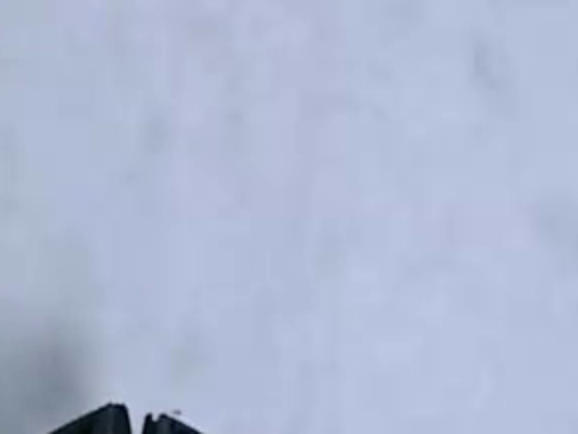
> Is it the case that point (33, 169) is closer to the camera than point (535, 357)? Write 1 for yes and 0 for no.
1
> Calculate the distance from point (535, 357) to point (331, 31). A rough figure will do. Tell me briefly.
roughly 72 mm
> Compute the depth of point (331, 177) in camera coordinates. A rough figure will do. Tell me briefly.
The depth is 163 mm.
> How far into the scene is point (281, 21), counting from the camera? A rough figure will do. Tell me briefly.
About 161 mm from the camera.
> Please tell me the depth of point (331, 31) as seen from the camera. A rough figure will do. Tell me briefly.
The depth is 166 mm.
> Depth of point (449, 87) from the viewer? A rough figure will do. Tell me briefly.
Somewhere near 175 mm.
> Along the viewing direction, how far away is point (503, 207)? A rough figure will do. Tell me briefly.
About 178 mm from the camera.
